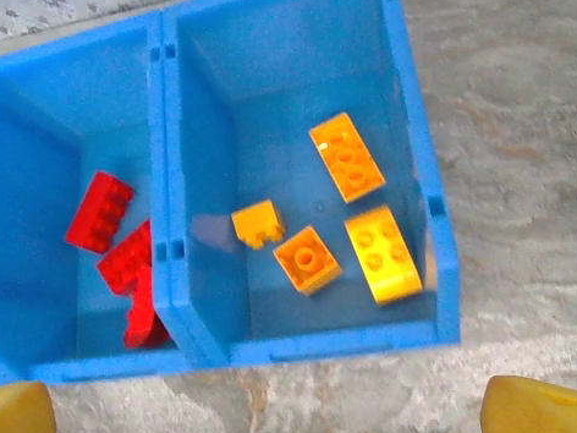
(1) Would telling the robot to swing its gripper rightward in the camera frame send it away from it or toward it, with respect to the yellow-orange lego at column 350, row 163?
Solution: Toward it
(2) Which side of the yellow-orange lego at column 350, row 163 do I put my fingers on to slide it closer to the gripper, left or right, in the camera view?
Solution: Right
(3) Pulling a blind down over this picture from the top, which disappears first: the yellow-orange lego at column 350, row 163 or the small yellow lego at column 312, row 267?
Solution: The yellow-orange lego
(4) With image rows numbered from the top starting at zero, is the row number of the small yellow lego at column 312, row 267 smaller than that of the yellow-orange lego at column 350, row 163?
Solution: No
